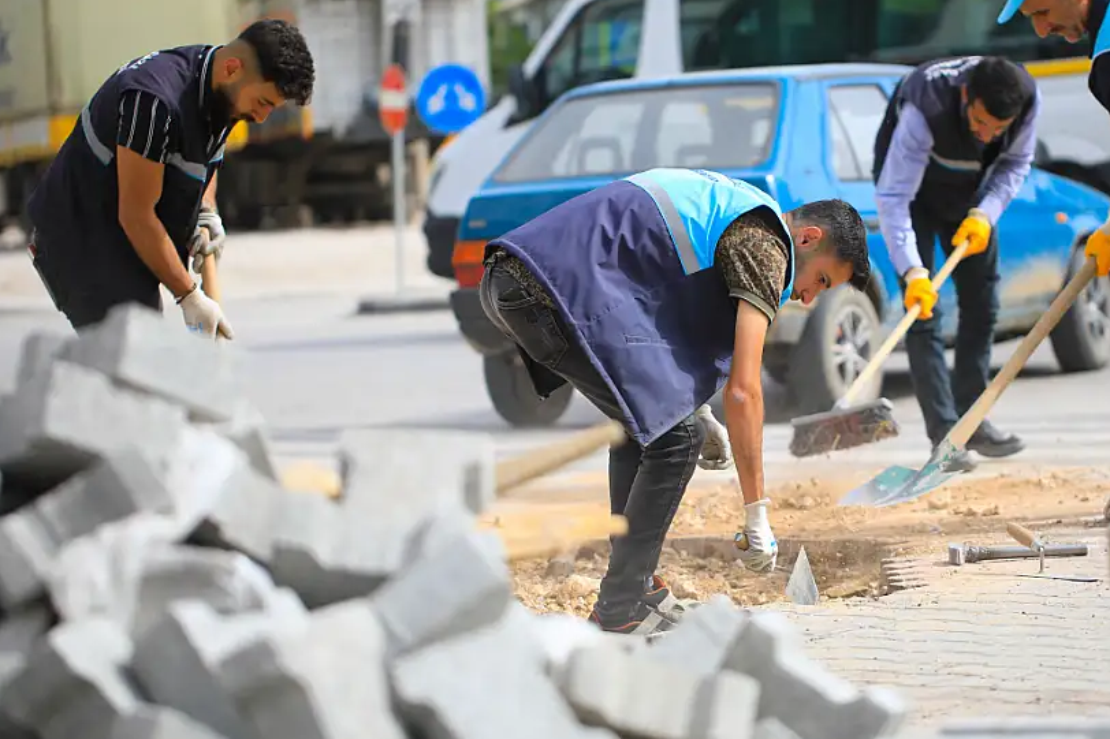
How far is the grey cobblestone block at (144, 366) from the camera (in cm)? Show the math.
Opposite edges: (79, 333), (235, 408)
Real size ~ 30.8 cm
Size in the image = sqrt((235 - 79)**2 + (408 - 333)**2) = 173 px
Focal length ~ 4200 px
Distance from the camera = focal length * real size / size in the image = 4200 * 30.8 / 173 = 747.7 cm
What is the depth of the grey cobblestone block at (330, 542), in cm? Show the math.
Opposite edges: (271, 545), (405, 545)
Real size ~ 23.0 cm
Size in the image = 405 - 271 = 134 px
Distance from the camera = focal length * real size / size in the image = 4200 * 23.0 / 134 = 720.9 cm
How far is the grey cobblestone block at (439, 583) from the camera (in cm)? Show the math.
Opposite edges: (371, 601), (503, 554)
Real size ~ 22.9 cm
Size in the image = sqrt((503 - 371)**2 + (601 - 554)**2) = 140 px
Distance from the camera = focal length * real size / size in the image = 4200 * 22.9 / 140 = 687.0 cm
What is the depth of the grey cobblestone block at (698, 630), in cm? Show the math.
Opposite edges: (722, 595), (683, 667)
Real size ~ 14.4 cm
Size in the image = sqrt((722 - 683)**2 + (667 - 595)**2) = 82 px
Distance from the camera = focal length * real size / size in the image = 4200 * 14.4 / 82 = 737.6 cm
